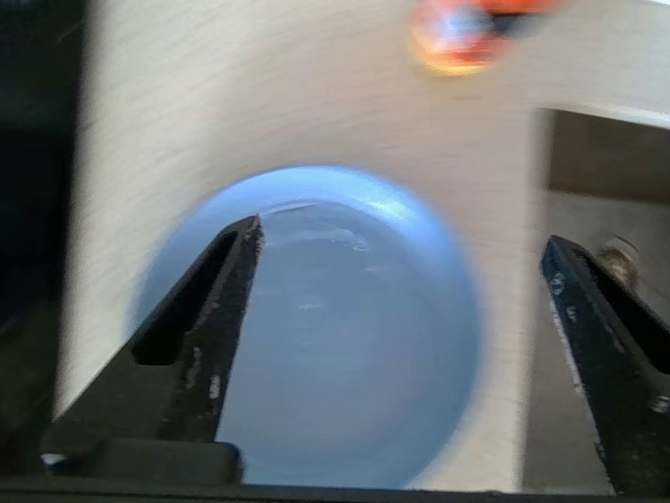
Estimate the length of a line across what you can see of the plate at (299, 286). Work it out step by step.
Real span ≈ 20.2 cm
Endpoints: (231, 186), (424, 469)
Span in the image = √((424 − 231)² + (469 − 186)²) = 343 px
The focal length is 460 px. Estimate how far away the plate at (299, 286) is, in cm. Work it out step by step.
Distance from the camera = focal length × real span / span in the image = 460 × 20.2 / 343 = 27.1 cm
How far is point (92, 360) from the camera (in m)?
0.25
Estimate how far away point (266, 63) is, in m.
0.29
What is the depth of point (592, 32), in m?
0.35
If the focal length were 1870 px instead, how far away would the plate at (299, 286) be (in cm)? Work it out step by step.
Distance from the camera = focal length × real span / span in the image = 1870 × 20.2 / 343 = 110.1 cm
